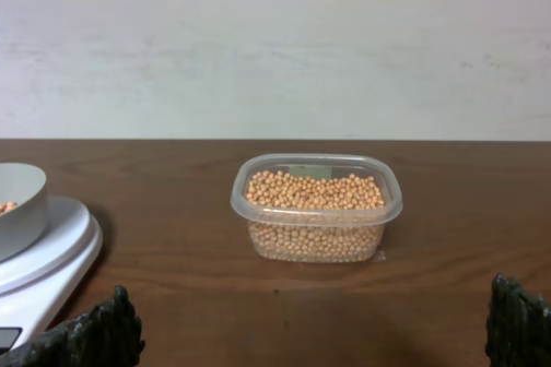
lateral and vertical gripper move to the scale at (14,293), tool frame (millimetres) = left by 236, down by 121
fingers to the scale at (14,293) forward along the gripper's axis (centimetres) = 15.3
